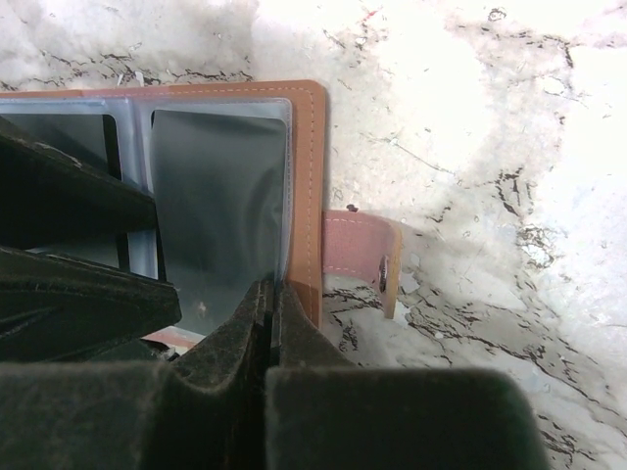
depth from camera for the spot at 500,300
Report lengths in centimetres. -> I'd estimate 12.9 cm.
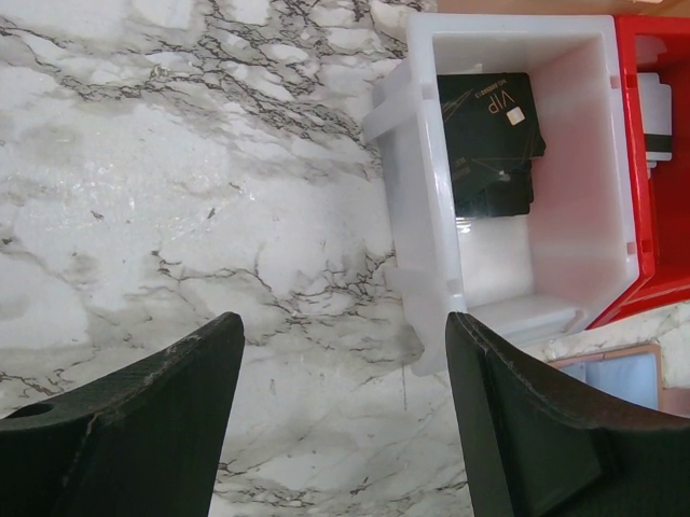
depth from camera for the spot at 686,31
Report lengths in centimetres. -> I'd estimate 25.0 cm.
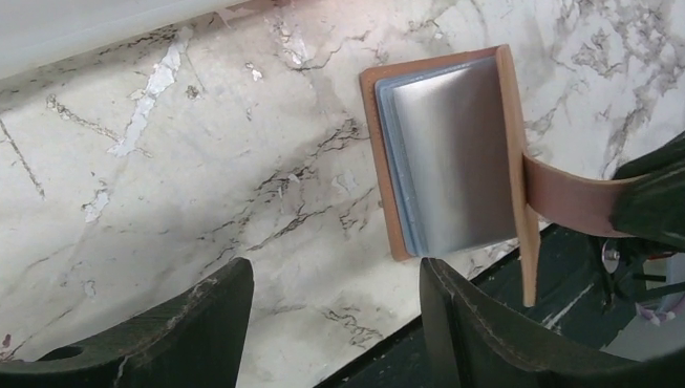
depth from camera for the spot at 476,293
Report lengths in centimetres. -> I'd estimate 10.8 cm.
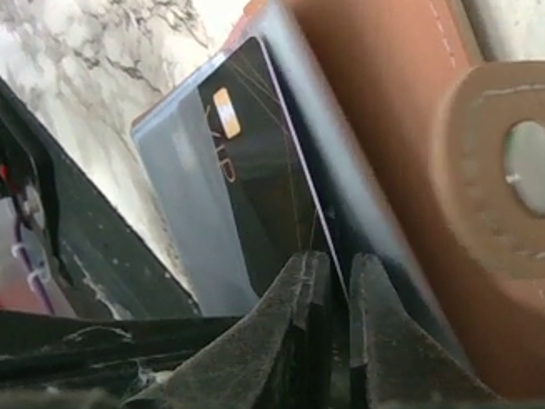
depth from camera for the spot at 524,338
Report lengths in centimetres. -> I'd estimate 11.8 cm.
